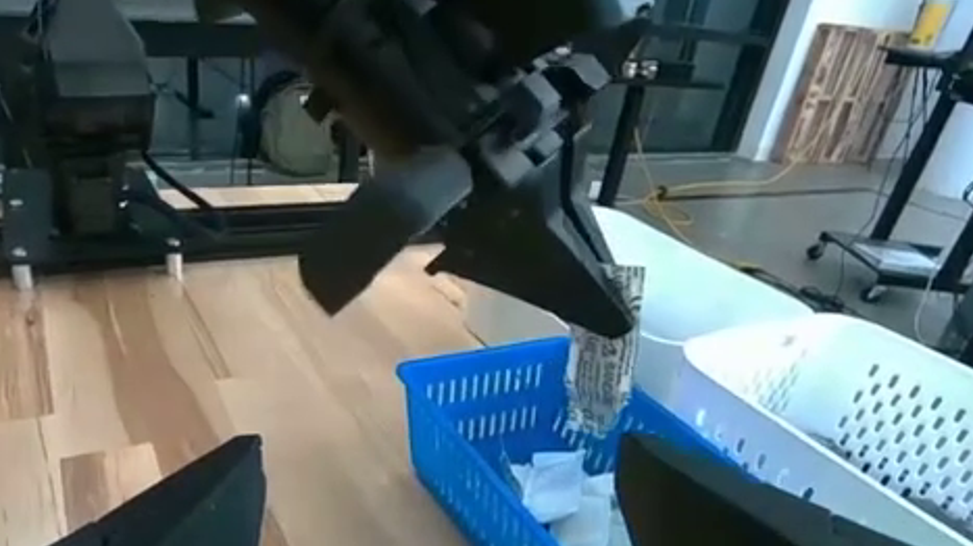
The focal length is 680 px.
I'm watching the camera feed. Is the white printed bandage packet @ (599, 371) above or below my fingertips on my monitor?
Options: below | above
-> above
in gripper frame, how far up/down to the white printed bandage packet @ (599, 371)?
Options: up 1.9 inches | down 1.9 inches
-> down 1.9 inches
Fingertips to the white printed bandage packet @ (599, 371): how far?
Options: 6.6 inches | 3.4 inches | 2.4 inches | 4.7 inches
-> 6.6 inches
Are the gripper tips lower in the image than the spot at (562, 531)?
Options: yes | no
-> no
